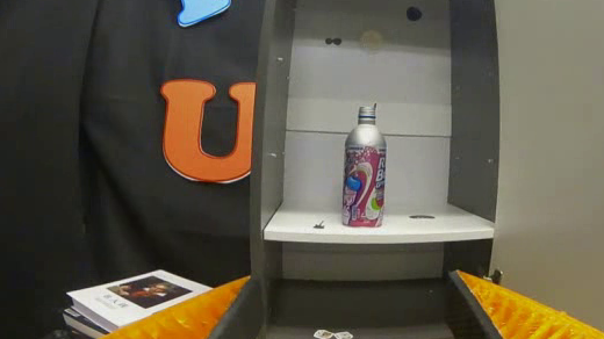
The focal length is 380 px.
How far away from the viewer does the surface at (203, 15) sit, in cm?
Answer: about 94.6 cm
How much more depth does the surface at (71, 145) have than the surface at (345, 197), in cm?
Answer: about 33.8 cm
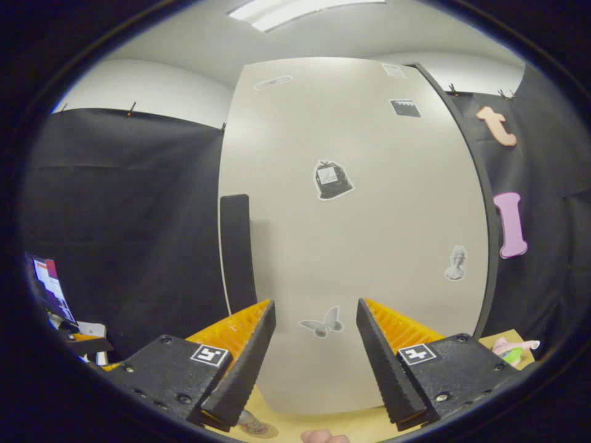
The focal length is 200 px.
How far away from the viewer does the surface at (184, 343) sit, in cm?
Answer: about 6.6 cm
How much more depth does the surface at (204, 120) have than the surface at (320, 288), in cm?
Answer: about 119.9 cm
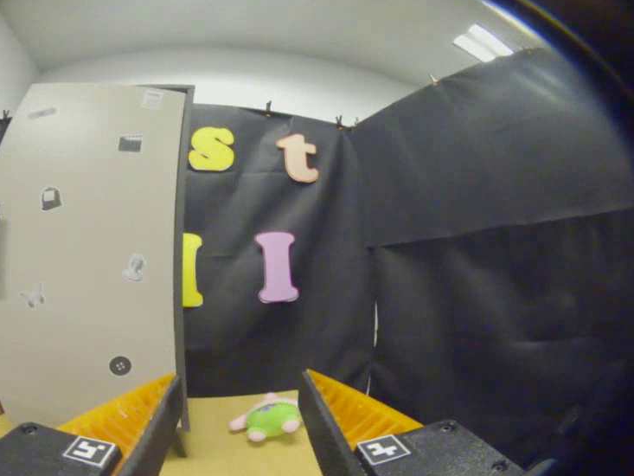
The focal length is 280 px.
How far away from the viewer does the surface at (92, 446) sit, in cm?
Answer: about 3.8 cm
